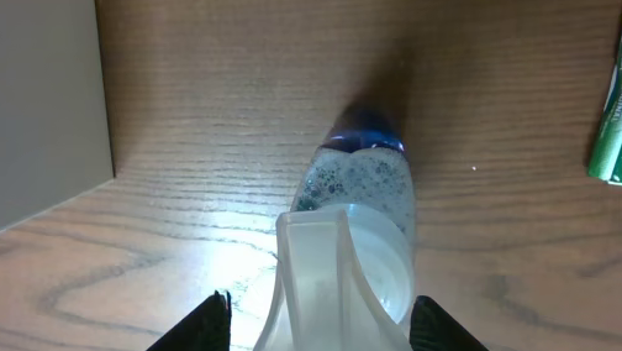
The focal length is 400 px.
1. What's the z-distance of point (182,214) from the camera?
I'd say 0.259 m.
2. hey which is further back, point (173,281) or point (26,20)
Point (173,281) is deeper.
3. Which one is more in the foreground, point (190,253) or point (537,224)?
Point (537,224) is closest.
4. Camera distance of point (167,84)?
Its depth is about 0.238 m.
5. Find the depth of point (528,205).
About 0.228 m from the camera.
